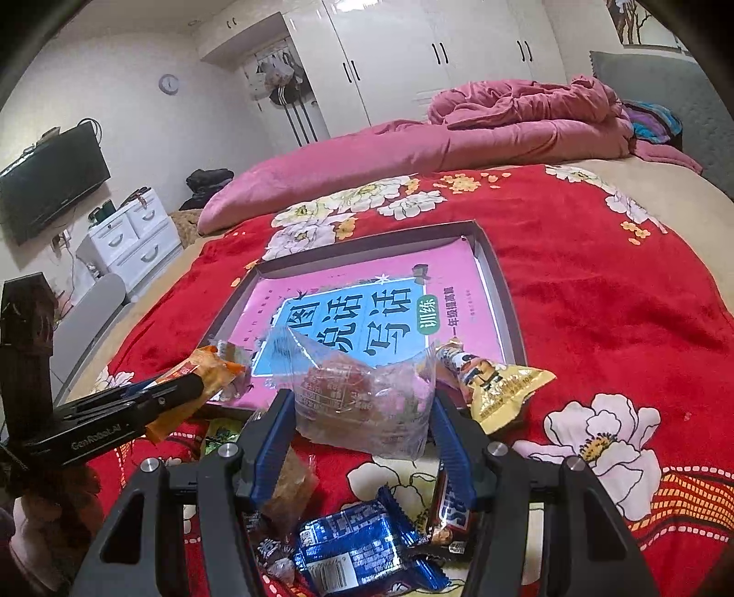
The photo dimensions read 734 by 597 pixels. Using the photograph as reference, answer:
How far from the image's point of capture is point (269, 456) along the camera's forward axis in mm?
78

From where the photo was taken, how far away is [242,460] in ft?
0.232

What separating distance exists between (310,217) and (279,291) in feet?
0.804

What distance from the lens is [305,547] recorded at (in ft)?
0.385

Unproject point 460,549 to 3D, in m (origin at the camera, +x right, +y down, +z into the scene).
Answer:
(0.048, 0.114, 0.100)

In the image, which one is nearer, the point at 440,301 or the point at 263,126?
the point at 440,301

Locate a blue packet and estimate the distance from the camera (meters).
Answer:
[358, 546], 0.111 meters

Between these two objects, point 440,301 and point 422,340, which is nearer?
point 422,340

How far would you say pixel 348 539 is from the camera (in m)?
0.117

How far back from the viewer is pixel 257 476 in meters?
0.067

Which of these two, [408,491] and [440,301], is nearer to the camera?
[408,491]

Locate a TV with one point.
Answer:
(50, 179)

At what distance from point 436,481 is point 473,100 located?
1025 millimetres

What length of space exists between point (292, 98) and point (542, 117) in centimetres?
305.7

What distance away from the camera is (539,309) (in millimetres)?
207

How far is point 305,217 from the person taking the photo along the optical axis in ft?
1.767

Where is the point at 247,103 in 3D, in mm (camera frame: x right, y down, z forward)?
(-1403, -2624, 2405)

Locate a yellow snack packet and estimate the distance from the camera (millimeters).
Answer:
[499, 381], 111 millimeters

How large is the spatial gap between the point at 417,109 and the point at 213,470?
2.753m

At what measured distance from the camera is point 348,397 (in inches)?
4.22
